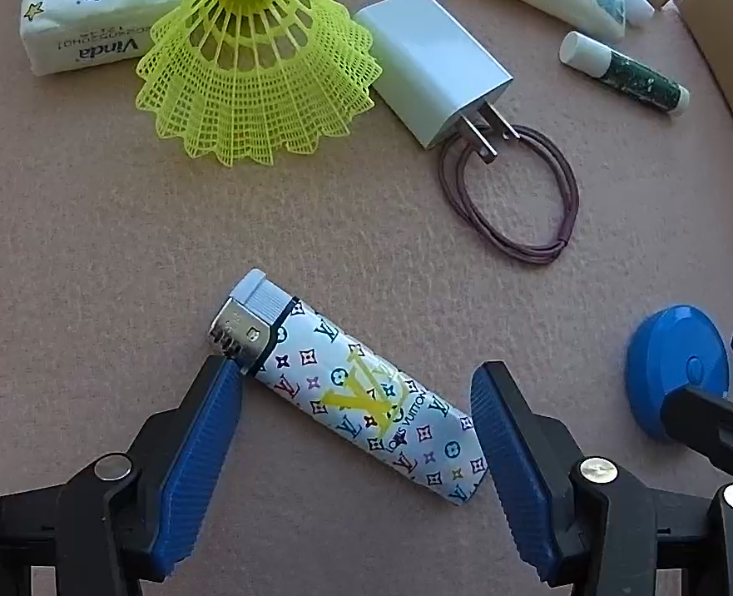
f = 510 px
**Distance of the surface at (66, 394) relative to the surface at (104, 355) in cm?**
approximately 1.5cm

**What's the depth to the surface at (597, 429) in cm?**
approximately 15.4cm

**what is distance of the surface at (66, 394) to the camera
Measure in cm.**
approximately 11.5cm

**More than 30cm between the camera and the surface at (471, 75)?**
no

**How far is it from the surface at (292, 355) over to the surface at (471, 75) in cm?**
approximately 9.9cm

